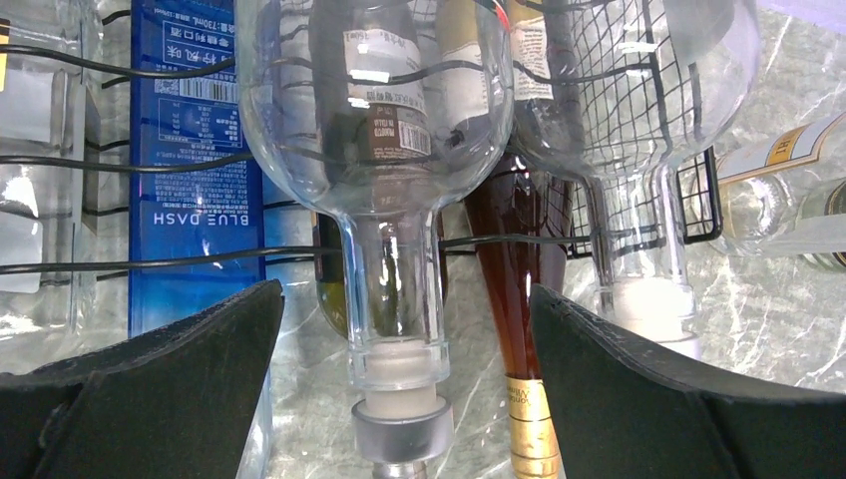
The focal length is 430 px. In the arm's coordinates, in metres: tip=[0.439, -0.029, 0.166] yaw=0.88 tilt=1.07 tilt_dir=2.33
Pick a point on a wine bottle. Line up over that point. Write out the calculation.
Wine bottle: pixel (518, 204)
Spot straight below the gripper: (404, 292)
Offset right in the picture ≈ 0.081 m
Offset up in the picture ≈ 0.056 m
Picture right, in the arm's axes = (cos(yaw), sin(yaw)) = (cos(0.88), sin(0.88)) = (0.637, 0.771)
Picture up, in the arm's axes = (-sin(yaw), cos(yaw)) = (-0.771, 0.637)
Move = offset right × picture right + offset up × picture up = 0.081 × (0.637, 0.771) + 0.056 × (-0.771, 0.637) = (0.008, 0.098) m
New position = tip + move = (0.439, -0.029) + (0.008, 0.098) = (0.447, 0.069) m
Length of the move = √(0.008² + 0.098²) = 0.098 m
Lined up to begin with (within 0.02 m)? 0.098 ≥ 0.02, so no
